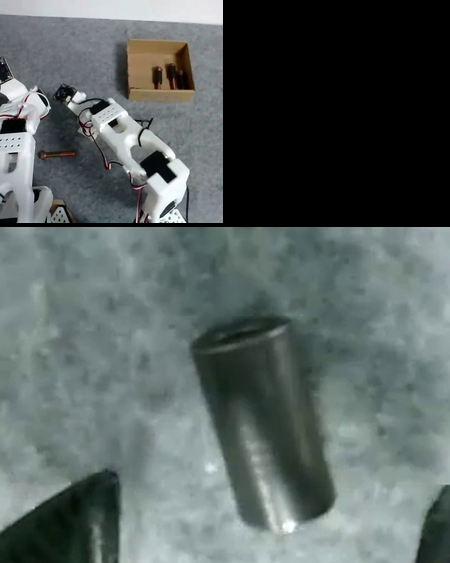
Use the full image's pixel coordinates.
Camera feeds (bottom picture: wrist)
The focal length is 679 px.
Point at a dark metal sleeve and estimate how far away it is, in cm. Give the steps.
Location: (262, 423)
Opposite edges: (237, 318), (295, 525)
Span in pixels = √((295 - 237)² + (525 - 318)²) = 215 px
Physical span ≈ 3.7 cm
Distance = focal length × physical span / span in pixels = 679 × 3.7 / 215 = 11.7 cm
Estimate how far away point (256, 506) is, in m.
0.116
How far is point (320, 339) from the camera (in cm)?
12.2
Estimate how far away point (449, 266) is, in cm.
12.1
